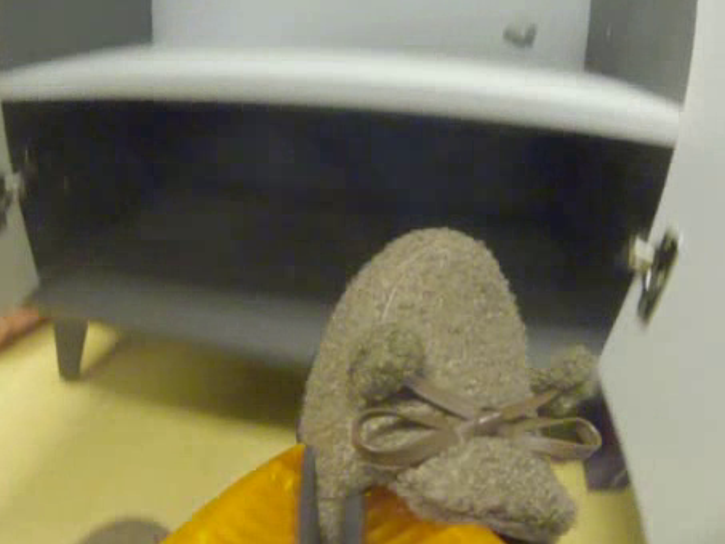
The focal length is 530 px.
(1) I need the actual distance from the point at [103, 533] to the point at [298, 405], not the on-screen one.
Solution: 0.212 metres
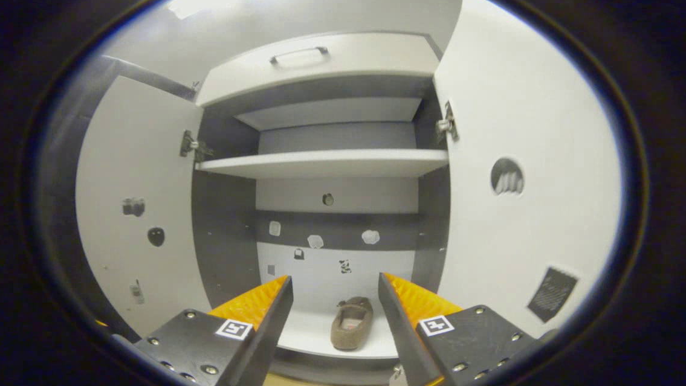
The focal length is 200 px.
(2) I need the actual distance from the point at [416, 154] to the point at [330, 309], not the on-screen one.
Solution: 0.535 metres
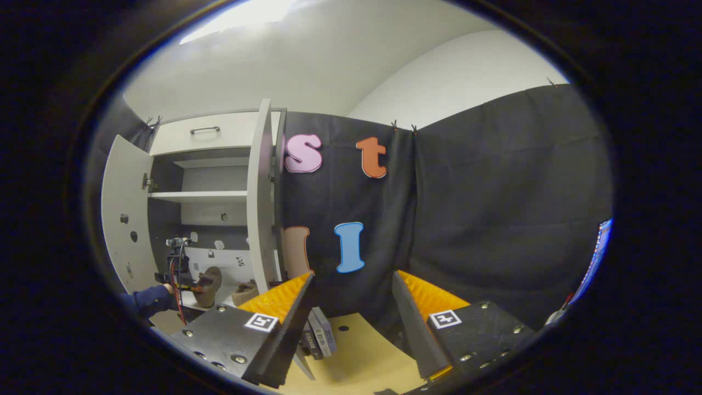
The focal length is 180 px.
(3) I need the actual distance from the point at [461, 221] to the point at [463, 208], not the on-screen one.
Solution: 0.068 metres
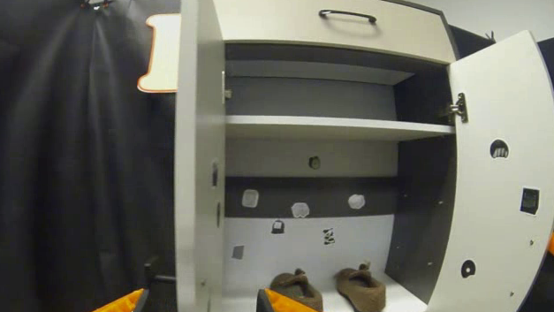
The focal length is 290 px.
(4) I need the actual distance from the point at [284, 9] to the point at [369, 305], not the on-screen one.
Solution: 0.712 metres
